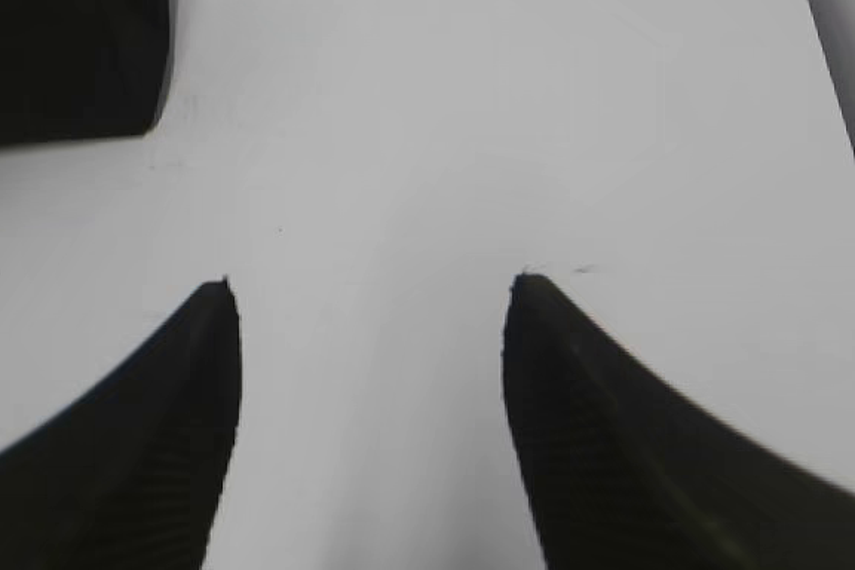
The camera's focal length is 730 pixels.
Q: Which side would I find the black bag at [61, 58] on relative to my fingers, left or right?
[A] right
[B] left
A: B
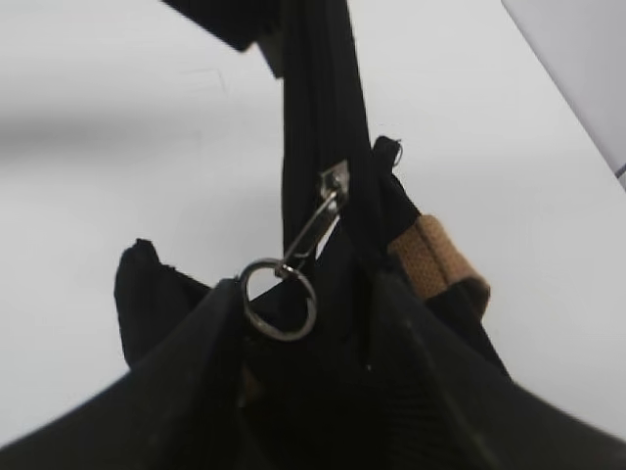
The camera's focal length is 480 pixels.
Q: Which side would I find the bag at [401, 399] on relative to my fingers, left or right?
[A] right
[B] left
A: A
